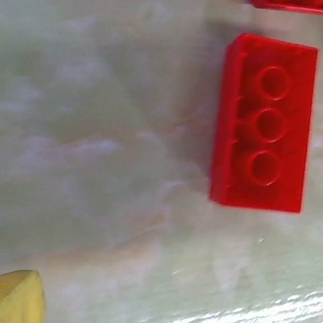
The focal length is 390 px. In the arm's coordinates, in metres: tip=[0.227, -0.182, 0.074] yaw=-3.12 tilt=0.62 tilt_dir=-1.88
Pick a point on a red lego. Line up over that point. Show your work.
Red lego: at (262, 122)
Where the gripper would land: (151, 230)
Offset right in the picture ≈ 0.039 m
Offset up in the picture ≈ 0.042 m
Picture right, in the arm's axes = (cos(yaw), sin(yaw)) = (cos(-3.12), sin(-3.12)) = (-1.000, -0.022)
Picture up, in the arm's axes = (-sin(yaw), cos(yaw)) = (0.022, -1.000)
Move = offset right × picture right + offset up × picture up = 0.039 × (-1.000, -0.022) + 0.042 × (0.022, -1.000) = (-0.038, -0.043) m
New position = tip + move = (0.227, -0.182) + (-0.038, -0.043) = (0.189, -0.225) m
Length of the move = √((-0.038)² + (-0.043)²) = 0.057 m
Lined up already (within 0.02 m)? 0.057 ≥ 0.02, so no
